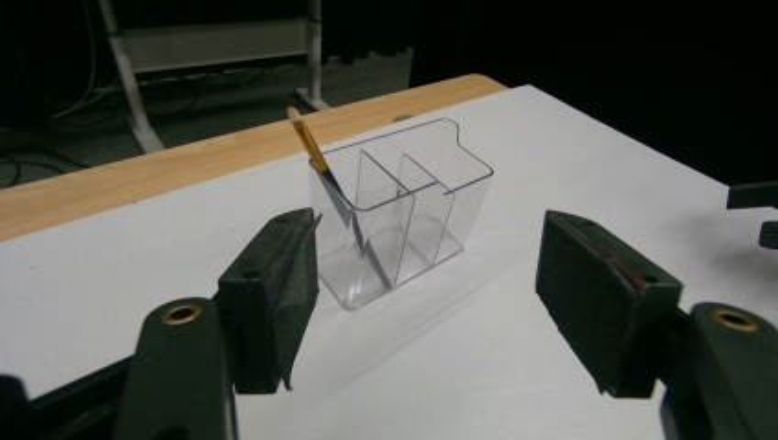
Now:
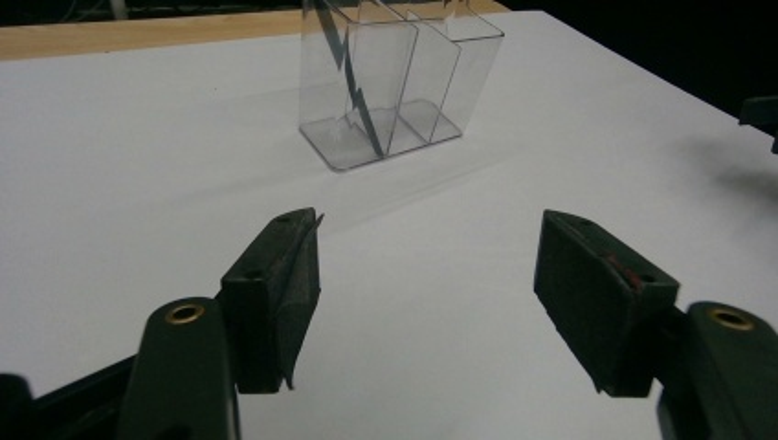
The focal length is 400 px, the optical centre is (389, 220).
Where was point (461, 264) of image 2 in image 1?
[471, 403]
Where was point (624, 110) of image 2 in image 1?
[618, 191]
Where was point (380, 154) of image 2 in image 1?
[387, 285]
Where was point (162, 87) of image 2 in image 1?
[185, 234]
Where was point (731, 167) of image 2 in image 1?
[727, 244]
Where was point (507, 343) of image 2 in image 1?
out of view
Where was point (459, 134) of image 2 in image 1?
[460, 249]
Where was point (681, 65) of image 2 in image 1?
[671, 121]
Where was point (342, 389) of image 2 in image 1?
out of view
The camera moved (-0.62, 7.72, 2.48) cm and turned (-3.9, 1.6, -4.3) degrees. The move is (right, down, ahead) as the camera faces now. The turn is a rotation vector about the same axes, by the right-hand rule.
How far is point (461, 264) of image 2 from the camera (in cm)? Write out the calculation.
In image 1: (471, 403)
Lens distortion: small
Corrected for the turn = (471, 403) rotated by (3.9, -1.6, 4.3) degrees = (445, 375)
Shift in y = 375 - 264 = 111 px
Pixels from centre = 375 - 220 = 155 px
Depth = (focal length * move down - pixels from centre * move ahead) / shift = (400 * 7.72 - 155 * 2.48) / 111 = (3088 - 384.4) / 111 = 2703.6 / 111 = 24.4 cm
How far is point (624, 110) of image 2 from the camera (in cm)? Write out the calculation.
In image 1: (618, 191)
Lens distortion: small
Corrected for the turn = (618, 191) rotated by (3.9, -1.6, 4.3) degrees = (607, 181)
Shift in y = 181 - 110 = 71 px
Pixels from centre = 181 - 220 = -39 px
Depth = (focal length * move down - pixels from centre * move ahead) / shift = (400 * 7.72 - (-39) * 2.48) / 71 = (3088 - (-96.72)) / 71 = 3184.72 / 71 = 44.9 cm
